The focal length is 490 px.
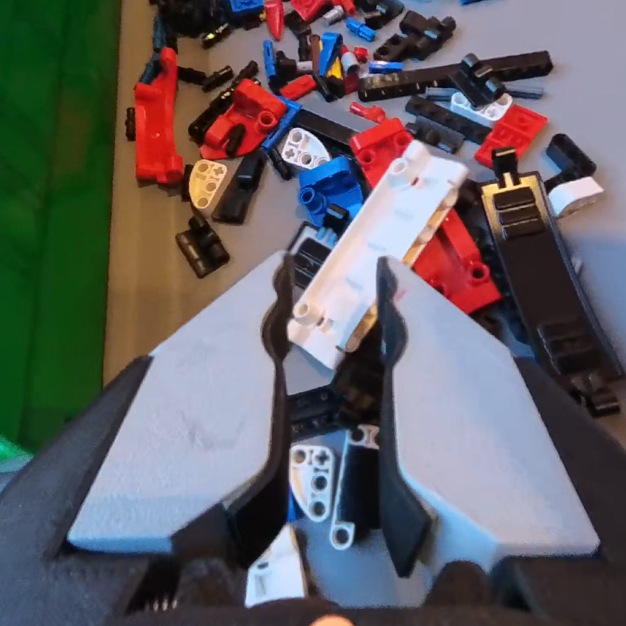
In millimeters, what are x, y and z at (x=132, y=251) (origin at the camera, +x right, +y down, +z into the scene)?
(-79, -27, 221)

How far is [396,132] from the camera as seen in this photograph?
0.202 metres

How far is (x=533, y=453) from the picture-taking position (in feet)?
0.242

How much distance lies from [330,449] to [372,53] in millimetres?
189

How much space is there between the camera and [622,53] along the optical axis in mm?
216

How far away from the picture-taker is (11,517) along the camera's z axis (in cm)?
6.9

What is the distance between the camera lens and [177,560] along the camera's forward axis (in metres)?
0.064

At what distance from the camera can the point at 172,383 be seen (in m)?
0.089

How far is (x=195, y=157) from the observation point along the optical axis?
0.234 metres

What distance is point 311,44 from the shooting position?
241mm

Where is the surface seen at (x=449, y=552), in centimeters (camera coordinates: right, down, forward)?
(1.9, 3.3, 6.8)

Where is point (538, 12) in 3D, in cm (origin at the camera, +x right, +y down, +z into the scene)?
(10.9, -14.6, 23.2)

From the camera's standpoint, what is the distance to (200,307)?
205mm

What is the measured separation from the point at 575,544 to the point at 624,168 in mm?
187

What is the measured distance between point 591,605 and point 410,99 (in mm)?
211
